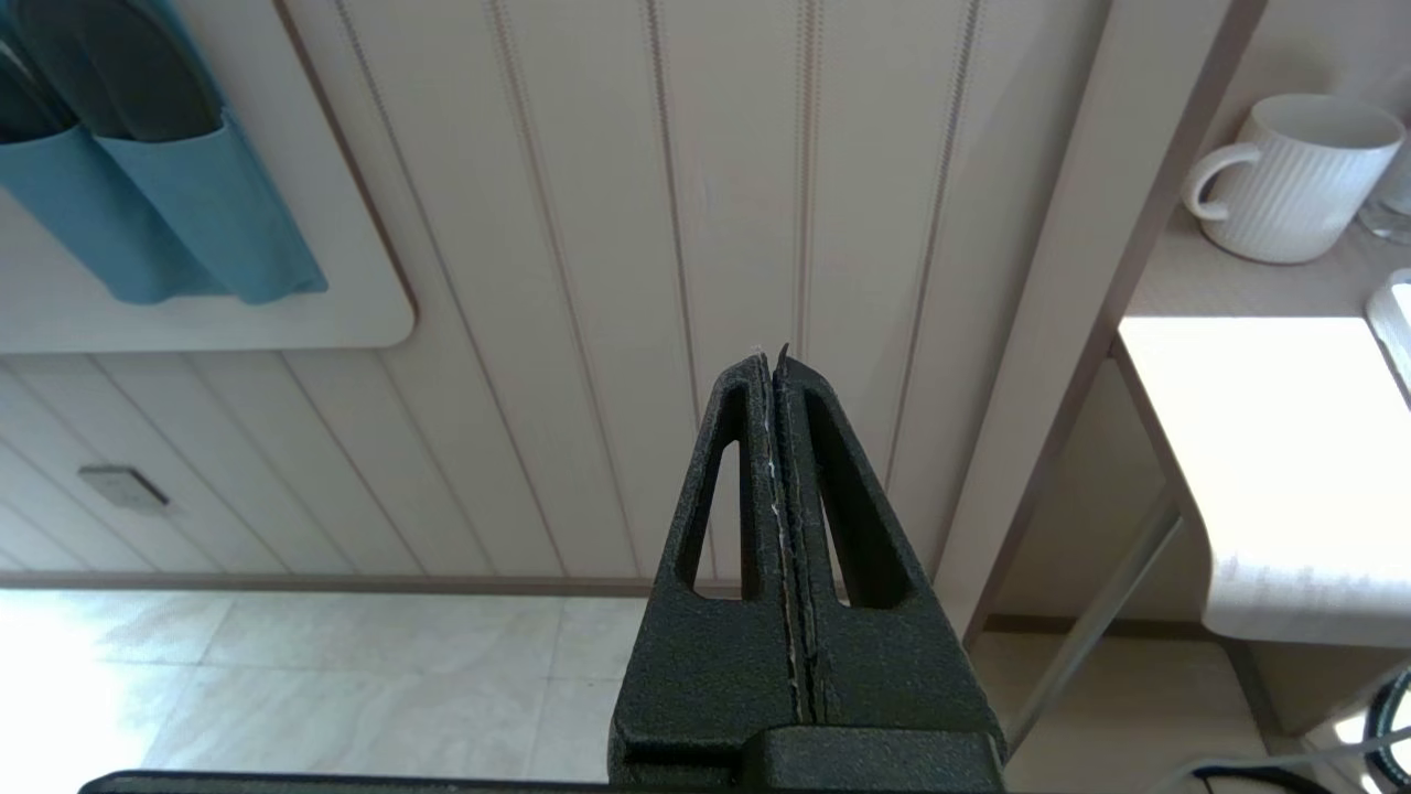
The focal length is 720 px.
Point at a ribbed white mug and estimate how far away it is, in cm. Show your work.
Pixel: (1320, 141)
Endpoints: (1239, 135), (1354, 214)
Size in the image = sqrt((1354 - 1239)**2 + (214 - 135)**2) = 140 px
Physical size ~ 9.0 cm
Distance = focal length * physical size / size in the image = 720 * 9.0 / 140 = 46.3 cm
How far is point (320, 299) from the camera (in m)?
0.693
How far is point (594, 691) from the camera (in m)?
0.986
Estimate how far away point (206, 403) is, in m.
0.830
